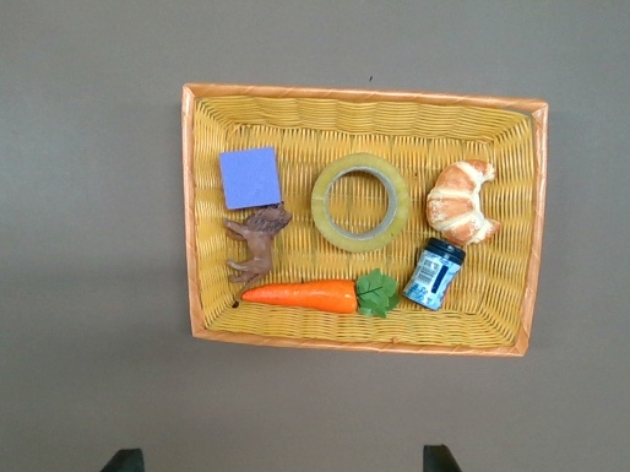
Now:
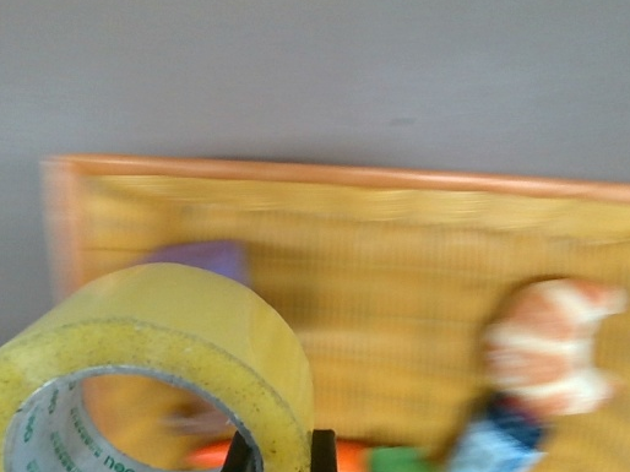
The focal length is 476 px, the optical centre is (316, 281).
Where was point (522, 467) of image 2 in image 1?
[449, 275]
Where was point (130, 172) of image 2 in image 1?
[223, 93]
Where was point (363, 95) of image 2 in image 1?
[347, 62]
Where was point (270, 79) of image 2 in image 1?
[293, 53]
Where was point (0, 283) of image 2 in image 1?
[112, 184]
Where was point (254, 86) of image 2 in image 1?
[284, 57]
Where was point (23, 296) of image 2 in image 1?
[128, 191]
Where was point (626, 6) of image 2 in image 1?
[483, 17]
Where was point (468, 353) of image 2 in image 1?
[413, 217]
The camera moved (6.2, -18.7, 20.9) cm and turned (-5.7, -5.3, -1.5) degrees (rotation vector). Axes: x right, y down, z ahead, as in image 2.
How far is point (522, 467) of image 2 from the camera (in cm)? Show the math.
Same point in image 1: (449, 275)
Lens distortion: small
Without the rotation = (449, 275) rotated by (5.7, 5.3, 1.5) degrees = (500, 231)
Parallax in y = 231 - 467 = -236 px
Pixels from centre = 231 - 281 = -50 px
Depth = (focal length * move down - pixels from centre * move ahead) / parallax = (476 * (-18.7) - (-50) * 20.9) / (-236) = (-8901.2 - (-1045)) / (-236) = -7856.2 / (-236) = 33.3 cm
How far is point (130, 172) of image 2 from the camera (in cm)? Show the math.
Same point in image 1: (223, 93)
Lens distortion: small
Without the rotation = (223, 93) rotated by (5.7, 5.3, 1.5) degrees = (271, 37)
Parallax in x = 271 - 130 = 141 px
Pixels from centre = 271 - 316 = -45 px
Depth = (focal length * move right - pixels from centre * move ahead) / parallax = (476 * 6.2 - (-45) * 20.9) / 141 = (2951.2 - (-940.5)) / 141 = 3891.7 / 141 = 27.6 cm
